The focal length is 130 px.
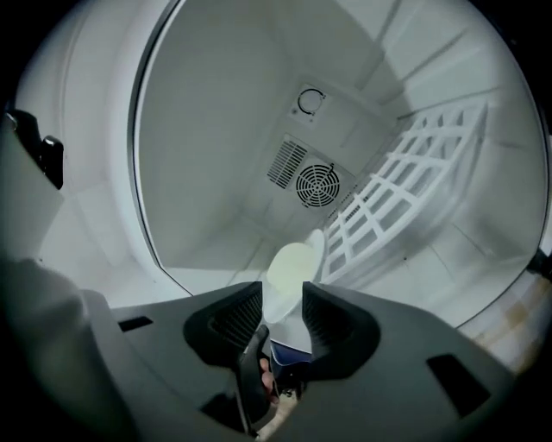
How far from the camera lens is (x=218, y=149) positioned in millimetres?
153

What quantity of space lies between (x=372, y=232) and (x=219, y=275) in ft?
0.749

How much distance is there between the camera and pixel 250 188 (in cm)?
27.7

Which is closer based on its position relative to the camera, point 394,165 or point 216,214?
point 394,165

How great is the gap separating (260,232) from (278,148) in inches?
7.65

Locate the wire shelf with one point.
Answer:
[405, 181]

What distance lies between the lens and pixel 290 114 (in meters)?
0.184

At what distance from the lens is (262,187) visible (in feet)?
0.878

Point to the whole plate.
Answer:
[289, 268]

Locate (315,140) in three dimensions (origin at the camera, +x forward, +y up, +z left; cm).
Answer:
(19.5, 13.2, -6.2)

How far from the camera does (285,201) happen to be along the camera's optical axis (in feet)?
0.877

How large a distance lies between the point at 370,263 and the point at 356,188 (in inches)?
8.37

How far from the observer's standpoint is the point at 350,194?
18.8cm

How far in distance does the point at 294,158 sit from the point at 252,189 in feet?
0.367

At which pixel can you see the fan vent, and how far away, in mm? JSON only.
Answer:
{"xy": [315, 186], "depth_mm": 223}

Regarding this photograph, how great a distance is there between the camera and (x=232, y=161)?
7.62 inches

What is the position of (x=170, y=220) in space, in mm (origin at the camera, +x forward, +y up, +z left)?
(139, -2, 138)

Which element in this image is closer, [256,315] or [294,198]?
[256,315]

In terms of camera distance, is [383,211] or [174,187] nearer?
[383,211]

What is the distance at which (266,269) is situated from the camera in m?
0.255
